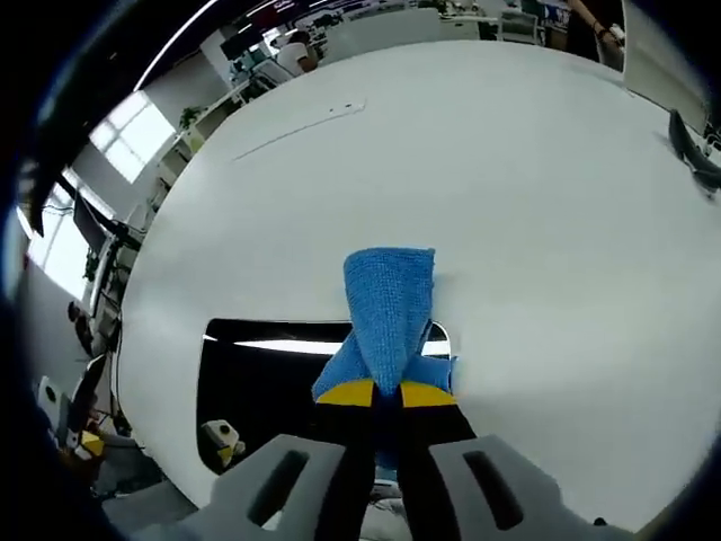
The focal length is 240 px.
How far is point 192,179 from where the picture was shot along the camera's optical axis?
433 millimetres

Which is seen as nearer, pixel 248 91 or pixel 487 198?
pixel 487 198

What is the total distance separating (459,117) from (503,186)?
4.95 inches

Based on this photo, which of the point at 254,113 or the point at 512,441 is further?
the point at 254,113

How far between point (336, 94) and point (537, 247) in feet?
1.426

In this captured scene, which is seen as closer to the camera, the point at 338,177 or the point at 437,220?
the point at 437,220

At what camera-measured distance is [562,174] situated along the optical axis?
6.15 inches

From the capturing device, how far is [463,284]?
146 mm

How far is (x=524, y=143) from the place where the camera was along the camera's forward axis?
18.3cm

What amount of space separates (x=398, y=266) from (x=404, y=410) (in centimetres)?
6.7

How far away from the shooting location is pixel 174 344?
8.15 inches

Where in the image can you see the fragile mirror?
[265, 389]

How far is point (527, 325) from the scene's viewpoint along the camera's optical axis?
0.122 meters

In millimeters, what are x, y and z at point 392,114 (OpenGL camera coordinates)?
(26, 211, -261)

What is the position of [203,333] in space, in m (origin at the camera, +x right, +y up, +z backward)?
(-0.177, -0.061, -0.197)

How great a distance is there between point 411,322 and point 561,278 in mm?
114

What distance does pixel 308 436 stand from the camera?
0.060 m

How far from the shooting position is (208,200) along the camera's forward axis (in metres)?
0.318
